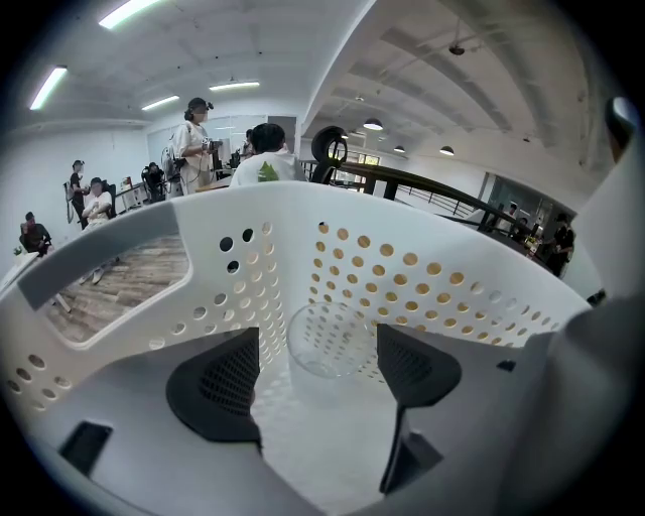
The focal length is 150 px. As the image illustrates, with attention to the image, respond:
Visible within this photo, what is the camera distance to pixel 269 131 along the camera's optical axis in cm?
64.9

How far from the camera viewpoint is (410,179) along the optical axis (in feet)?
2.666

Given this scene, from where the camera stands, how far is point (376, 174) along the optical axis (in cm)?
76.4

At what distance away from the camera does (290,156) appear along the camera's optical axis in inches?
27.80

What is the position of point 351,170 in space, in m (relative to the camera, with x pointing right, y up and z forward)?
(0.218, 0.598, 0.993)

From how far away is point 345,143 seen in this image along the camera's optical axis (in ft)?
2.080

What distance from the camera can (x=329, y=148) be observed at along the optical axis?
1.952 ft

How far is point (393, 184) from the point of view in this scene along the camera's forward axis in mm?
817

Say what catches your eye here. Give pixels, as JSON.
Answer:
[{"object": "white basket", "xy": [454, 291]}]

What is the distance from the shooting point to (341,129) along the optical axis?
57.8 centimetres

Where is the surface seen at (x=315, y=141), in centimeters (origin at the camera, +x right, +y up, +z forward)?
(-1.8, 44.4, 51.7)
